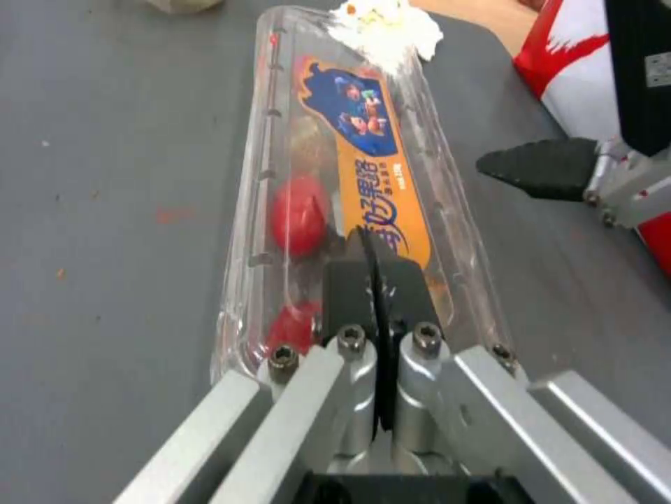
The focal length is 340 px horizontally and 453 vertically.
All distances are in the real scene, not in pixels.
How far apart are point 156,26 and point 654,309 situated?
1.176 feet

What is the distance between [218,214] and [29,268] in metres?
0.073

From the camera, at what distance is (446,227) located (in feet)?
0.677

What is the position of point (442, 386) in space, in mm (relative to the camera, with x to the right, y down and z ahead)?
(28, 25, 87)

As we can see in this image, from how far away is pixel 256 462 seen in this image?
0.210 ft

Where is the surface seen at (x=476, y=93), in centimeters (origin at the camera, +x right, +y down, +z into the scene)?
(13.3, -11.2, 31.5)

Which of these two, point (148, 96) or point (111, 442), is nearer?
point (111, 442)

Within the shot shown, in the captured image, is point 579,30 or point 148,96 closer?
point 148,96

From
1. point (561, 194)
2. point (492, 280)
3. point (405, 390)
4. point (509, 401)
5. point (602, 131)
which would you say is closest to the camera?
point (509, 401)

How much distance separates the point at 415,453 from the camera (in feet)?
0.324

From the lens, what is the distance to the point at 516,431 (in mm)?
67

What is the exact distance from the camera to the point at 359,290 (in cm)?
11.4

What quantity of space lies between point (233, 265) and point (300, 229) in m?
0.033

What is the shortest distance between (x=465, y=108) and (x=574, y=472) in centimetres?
27.2

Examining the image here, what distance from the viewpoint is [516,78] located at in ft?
1.191

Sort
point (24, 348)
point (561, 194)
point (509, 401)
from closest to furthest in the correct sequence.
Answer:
point (509, 401) < point (24, 348) < point (561, 194)

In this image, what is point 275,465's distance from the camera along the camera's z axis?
63 millimetres

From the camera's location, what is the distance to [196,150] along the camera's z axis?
0.606ft

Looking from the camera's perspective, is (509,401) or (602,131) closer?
(509,401)

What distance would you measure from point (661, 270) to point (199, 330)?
1.003ft

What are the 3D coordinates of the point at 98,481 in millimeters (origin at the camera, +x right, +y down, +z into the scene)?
(-71, 51, 103)

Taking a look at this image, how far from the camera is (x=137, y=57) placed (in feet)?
0.698
